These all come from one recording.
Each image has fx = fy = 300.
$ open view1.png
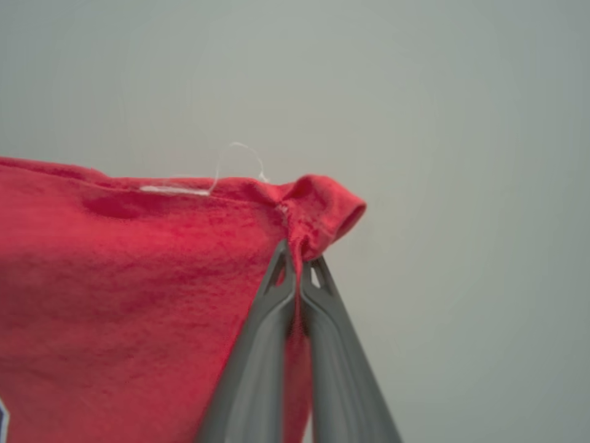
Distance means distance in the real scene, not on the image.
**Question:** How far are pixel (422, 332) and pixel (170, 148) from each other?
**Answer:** approximately 42.6 cm

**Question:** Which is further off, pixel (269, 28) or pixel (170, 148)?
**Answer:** pixel (170, 148)

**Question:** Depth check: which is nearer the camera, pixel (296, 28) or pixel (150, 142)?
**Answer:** pixel (296, 28)

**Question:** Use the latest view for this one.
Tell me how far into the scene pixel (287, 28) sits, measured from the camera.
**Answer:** approximately 35.7 cm

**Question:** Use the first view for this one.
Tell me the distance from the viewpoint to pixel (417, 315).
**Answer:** approximately 39.7 cm

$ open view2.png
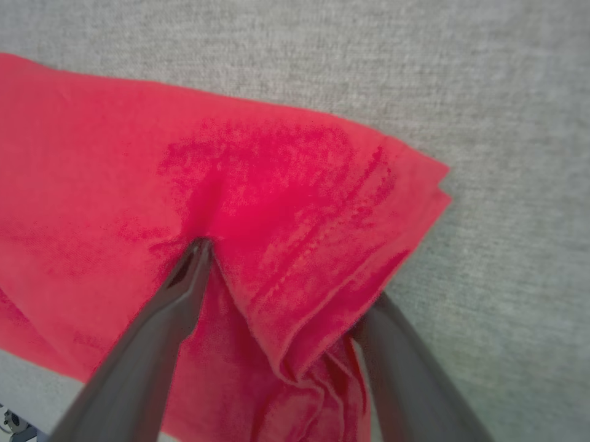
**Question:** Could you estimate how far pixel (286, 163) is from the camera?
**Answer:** approximately 9.0 cm

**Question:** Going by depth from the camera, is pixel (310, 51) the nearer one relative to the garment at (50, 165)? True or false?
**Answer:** true

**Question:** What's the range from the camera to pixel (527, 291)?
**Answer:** approximately 8.3 cm

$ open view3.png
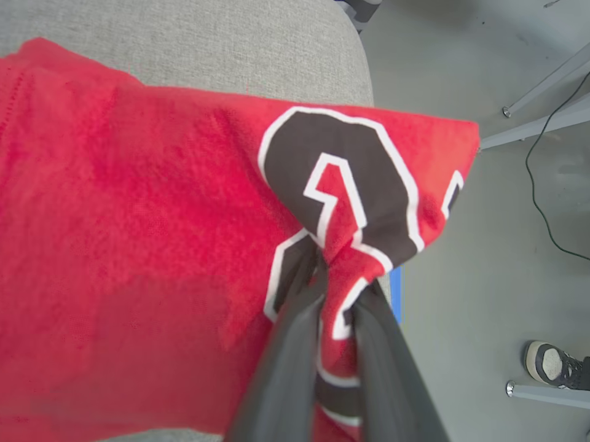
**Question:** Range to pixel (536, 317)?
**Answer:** approximately 89.8 cm

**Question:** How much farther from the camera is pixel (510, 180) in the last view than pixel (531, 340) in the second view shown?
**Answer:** 85.2 cm

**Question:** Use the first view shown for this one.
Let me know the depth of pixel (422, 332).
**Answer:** approximately 39.6 cm

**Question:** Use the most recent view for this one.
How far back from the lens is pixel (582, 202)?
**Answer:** approximately 110.0 cm

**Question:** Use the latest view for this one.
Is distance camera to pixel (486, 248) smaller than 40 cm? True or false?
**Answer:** false

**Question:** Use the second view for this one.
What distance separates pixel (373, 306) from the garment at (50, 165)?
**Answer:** approximately 13.0 cm

